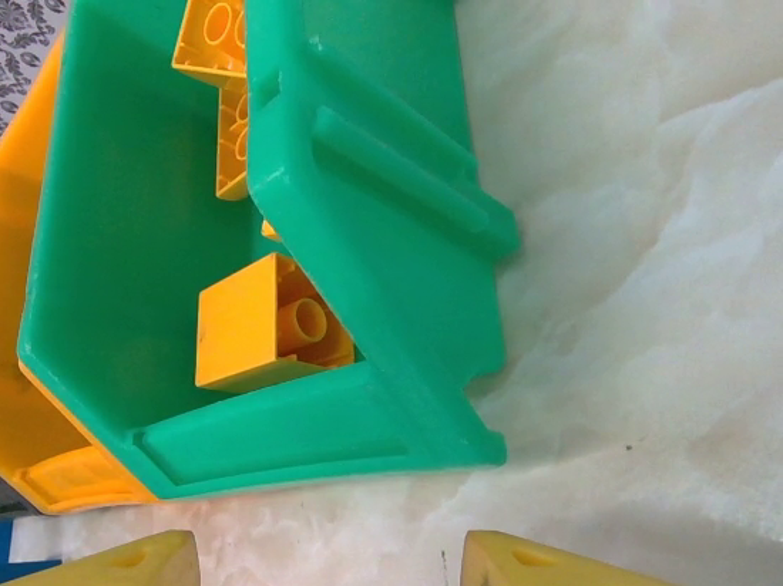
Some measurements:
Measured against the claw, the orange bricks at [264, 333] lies left.
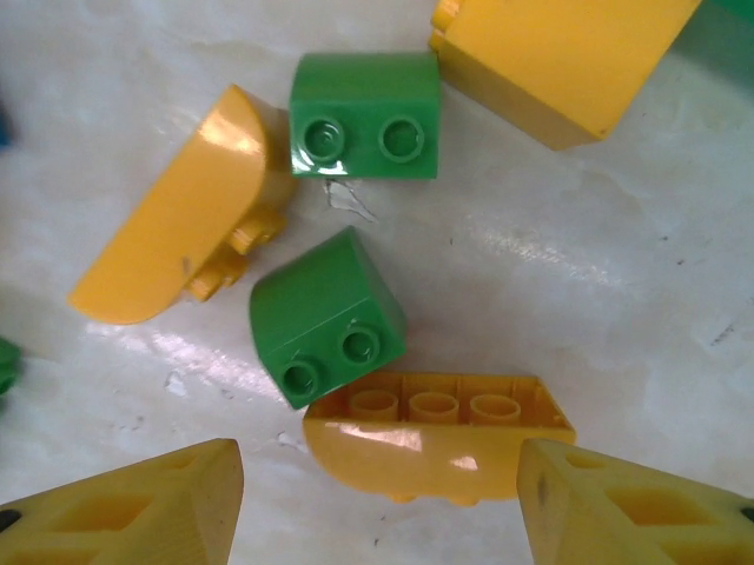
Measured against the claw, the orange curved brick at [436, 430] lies right.
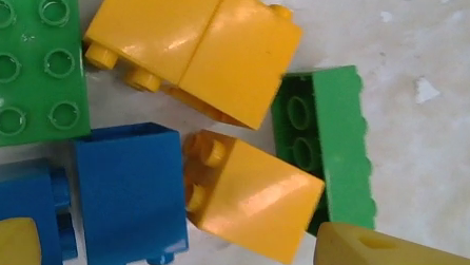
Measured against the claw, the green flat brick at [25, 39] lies left.
